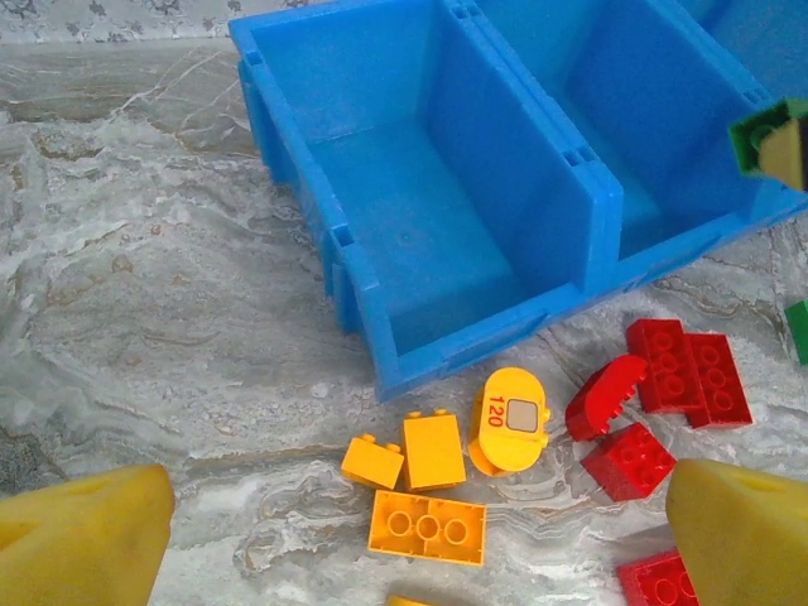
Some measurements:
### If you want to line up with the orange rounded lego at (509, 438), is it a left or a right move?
right

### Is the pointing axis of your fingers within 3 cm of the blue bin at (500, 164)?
No.

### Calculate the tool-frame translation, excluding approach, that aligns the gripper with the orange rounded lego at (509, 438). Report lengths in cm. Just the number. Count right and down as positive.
[5.5, 12.6]

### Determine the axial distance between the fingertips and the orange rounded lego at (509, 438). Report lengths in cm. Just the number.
16.1

